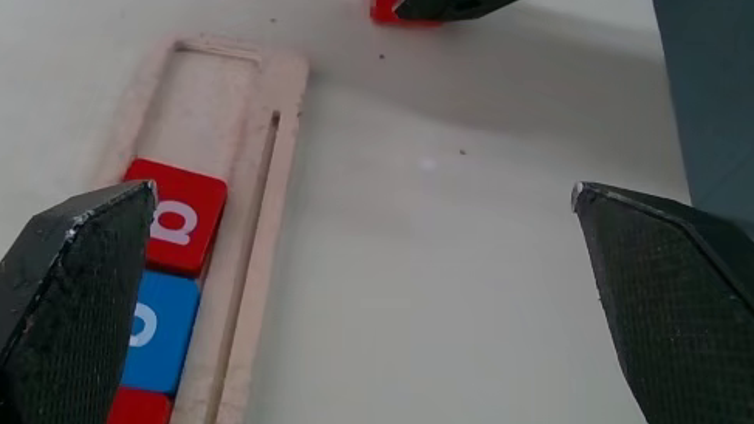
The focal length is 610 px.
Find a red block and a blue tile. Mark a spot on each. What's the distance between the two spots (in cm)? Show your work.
Red block: at (189, 197), depth ~ 18.2 cm
Blue tile: at (167, 297), depth ~ 16.4 cm
Offset across the image ~ 2.6 cm
Depth offset = 18.2 - 16.4 = 1.8 cm
Distance = sqrt(offset across the image**2 + depth offset**2) = sqrt(2.6**2 + 1.8**2) = 3.2 cm
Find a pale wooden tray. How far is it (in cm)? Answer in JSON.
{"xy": [209, 107], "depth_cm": 21.3}
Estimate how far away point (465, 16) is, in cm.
23.2
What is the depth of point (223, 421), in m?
0.152
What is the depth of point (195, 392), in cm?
15.5
